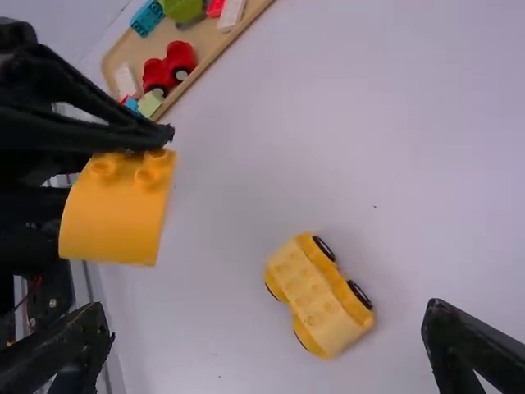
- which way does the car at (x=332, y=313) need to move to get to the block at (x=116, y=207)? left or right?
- Left.
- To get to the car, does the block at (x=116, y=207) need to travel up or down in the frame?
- Down.
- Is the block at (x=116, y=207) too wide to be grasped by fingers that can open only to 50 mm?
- No.
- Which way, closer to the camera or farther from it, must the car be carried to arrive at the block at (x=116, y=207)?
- Closer.
